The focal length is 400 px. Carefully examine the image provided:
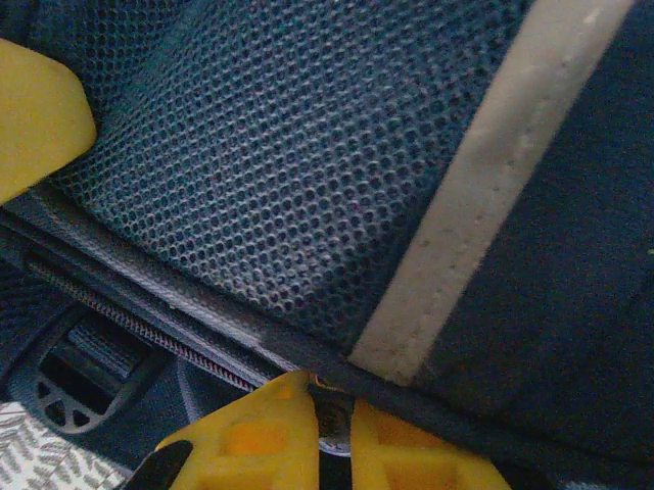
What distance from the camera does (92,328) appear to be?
0.116 m

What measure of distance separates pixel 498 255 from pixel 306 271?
3.5 cm

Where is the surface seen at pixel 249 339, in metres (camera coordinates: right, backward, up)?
(-0.016, -0.081, -0.019)

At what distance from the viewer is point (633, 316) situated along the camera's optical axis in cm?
6.6

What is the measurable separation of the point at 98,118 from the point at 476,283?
0.086 meters

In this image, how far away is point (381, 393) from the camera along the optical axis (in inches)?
2.93

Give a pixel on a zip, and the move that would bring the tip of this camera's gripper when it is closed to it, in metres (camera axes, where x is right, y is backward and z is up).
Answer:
(132, 319), offset (-0.054, -0.012, 0.016)

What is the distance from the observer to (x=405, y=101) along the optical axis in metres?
0.068

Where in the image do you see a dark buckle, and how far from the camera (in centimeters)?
[72,393], 11.4 centimeters

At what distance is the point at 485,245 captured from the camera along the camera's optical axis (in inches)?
2.65

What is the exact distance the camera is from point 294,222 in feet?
0.250

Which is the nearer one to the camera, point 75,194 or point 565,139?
point 565,139

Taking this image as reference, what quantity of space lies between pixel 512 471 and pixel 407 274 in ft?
0.110

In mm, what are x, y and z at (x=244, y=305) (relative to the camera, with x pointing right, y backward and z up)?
(-18, -83, -13)

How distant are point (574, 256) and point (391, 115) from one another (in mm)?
39

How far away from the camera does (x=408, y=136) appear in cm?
6.9

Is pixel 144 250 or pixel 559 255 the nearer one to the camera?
pixel 559 255

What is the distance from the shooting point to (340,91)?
0.072 metres
